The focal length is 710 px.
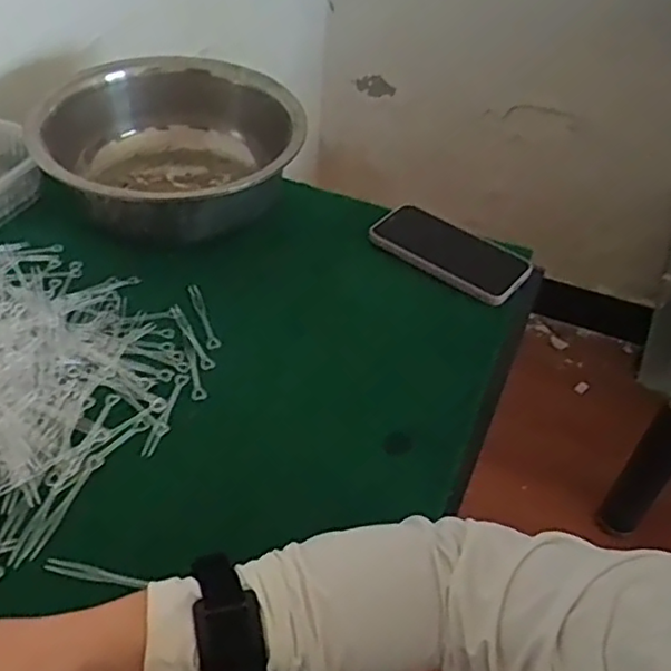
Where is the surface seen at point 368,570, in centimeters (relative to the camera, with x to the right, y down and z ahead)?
(1.9, 13.9, 42.3)

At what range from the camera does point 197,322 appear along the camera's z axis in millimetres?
631

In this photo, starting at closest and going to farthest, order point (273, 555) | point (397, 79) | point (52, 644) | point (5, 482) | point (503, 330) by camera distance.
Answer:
point (52, 644)
point (273, 555)
point (5, 482)
point (503, 330)
point (397, 79)

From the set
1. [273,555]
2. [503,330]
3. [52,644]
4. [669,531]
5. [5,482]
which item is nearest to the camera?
[52,644]

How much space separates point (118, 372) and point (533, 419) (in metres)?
1.217

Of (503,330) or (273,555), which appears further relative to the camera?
(503,330)

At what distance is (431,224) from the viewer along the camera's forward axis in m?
0.739

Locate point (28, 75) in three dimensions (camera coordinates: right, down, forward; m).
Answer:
(-0.368, -0.312, 0.856)

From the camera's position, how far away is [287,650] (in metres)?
0.386

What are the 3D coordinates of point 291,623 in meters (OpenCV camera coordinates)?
(-0.024, 0.157, 0.388)

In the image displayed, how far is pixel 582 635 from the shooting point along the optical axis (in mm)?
339

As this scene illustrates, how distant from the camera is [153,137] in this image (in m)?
0.794

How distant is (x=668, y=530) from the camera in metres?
1.316

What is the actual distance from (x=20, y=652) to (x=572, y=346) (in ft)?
4.677

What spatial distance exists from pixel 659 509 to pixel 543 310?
56.0cm

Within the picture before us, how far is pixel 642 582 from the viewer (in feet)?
1.094

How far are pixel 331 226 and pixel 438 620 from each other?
0.423m

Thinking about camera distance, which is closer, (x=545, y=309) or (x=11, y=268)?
(x=11, y=268)

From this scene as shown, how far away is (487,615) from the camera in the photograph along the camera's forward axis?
1.232 ft

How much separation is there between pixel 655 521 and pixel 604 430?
0.315m

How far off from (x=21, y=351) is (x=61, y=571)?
19.4 centimetres

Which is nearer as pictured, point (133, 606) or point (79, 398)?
point (133, 606)

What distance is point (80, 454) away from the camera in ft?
1.722
